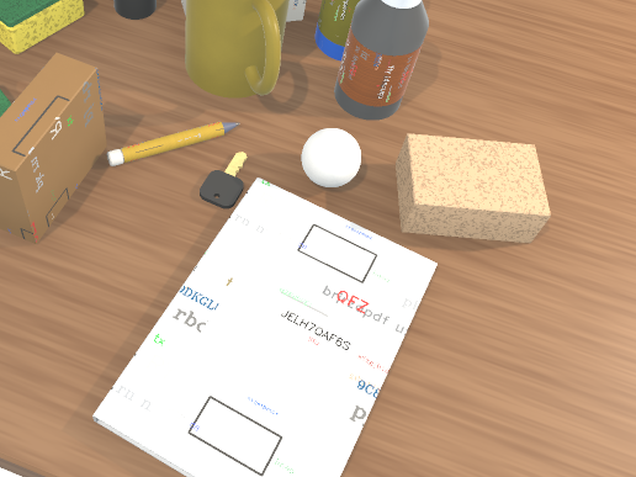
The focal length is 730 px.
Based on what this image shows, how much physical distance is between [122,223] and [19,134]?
0.09m

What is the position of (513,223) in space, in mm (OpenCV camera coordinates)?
(124, -10, 487)

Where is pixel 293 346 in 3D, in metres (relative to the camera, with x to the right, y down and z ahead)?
(-0.014, 0.063, 0.427)

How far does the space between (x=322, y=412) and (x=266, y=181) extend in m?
0.16

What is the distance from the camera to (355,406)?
1.360 ft

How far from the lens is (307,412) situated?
0.41 meters

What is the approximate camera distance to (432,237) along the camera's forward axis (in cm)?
49.7

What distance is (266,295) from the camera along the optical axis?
1.452 feet

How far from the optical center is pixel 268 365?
418mm

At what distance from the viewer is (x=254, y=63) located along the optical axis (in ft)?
1.68

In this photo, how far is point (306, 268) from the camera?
0.46 meters

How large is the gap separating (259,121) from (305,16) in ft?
0.40

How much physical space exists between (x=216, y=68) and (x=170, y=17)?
0.09 m

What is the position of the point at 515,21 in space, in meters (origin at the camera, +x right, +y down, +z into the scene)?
(0.165, -0.182, 0.633)

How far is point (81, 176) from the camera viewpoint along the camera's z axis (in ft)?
1.55

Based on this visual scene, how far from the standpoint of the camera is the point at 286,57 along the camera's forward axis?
569mm
